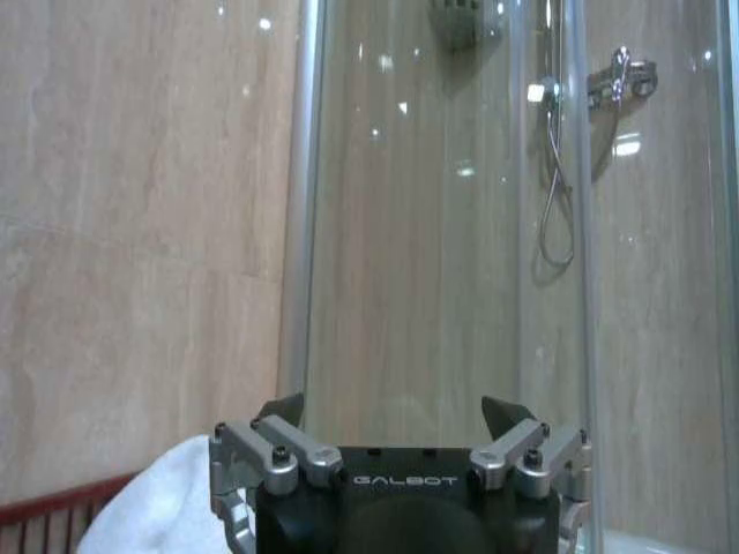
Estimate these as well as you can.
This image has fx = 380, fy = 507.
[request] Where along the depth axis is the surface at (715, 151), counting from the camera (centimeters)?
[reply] I'd say 106.5 centimeters.
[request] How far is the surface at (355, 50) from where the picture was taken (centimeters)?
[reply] I'd say 76.2 centimeters.
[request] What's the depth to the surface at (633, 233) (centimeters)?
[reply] 115.6 centimeters, roughly.
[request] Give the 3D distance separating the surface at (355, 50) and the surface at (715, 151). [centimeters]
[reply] My estimate is 105.9 centimeters.
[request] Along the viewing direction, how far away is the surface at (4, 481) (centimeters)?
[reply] The surface at (4, 481) sits about 35.8 centimeters away.
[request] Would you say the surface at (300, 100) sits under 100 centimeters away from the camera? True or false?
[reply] True.
